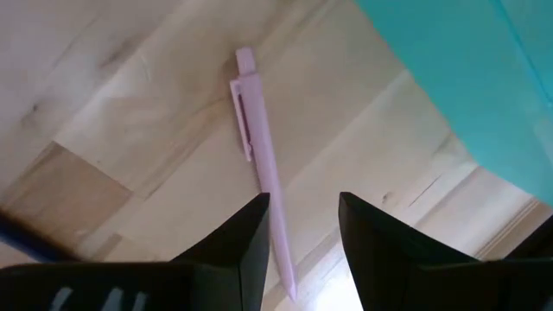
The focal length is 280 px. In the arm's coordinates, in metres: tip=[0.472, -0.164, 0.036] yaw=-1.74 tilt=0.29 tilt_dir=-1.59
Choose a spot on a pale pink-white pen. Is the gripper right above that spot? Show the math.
Pale pink-white pen: at (261, 172)
Spot straight below the gripper: (280, 167)
Gap right in the image: about -0.010 m
Gap up in the image: about -0.001 m
Image right, in the arm's axes = (cos(yaw), sin(yaw)) = (cos(-1.74), sin(-1.74)) = (-0.168, -0.986)
Image up, in the arm's axes = (-sin(yaw), cos(yaw)) = (0.986, -0.168)
Move = gap right * image right + gap up * image up = -0.010 * (-0.168, -0.986) + (-0.001) * (0.986, -0.168) = (0.001, 0.010) m
Target = tip + move = (0.472, -0.164) + (0.001, 0.010) = (0.473, -0.154) m
Length of the move = sqrt(0.001^2 + 0.010^2) = 0.010 m
Lined up (within 0.02 m)? 0.010 < 0.02, so yes
